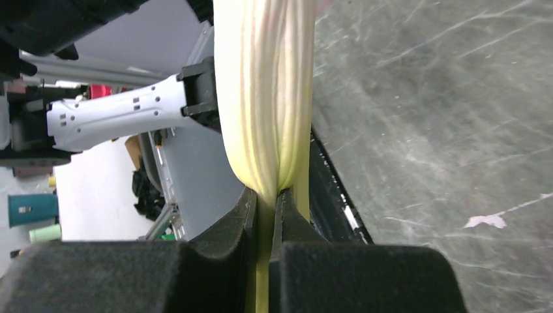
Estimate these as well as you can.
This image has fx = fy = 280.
The image puts the spot at x=467, y=97 at a depth of 0.267 meters.
The spot at x=488, y=259 and the spot at x=205, y=89 differ in depth, and the closer of them is the spot at x=488, y=259.
In this image, the depth of the spot at x=509, y=88 is roughly 0.244 meters.
In camera coordinates, the spot at x=190, y=98 has a depth of 0.362 meters.
The range from the camera to the spot at x=467, y=26 is 0.265 meters.
From the lens, the spot at x=432, y=46 is about 0.288 meters away.
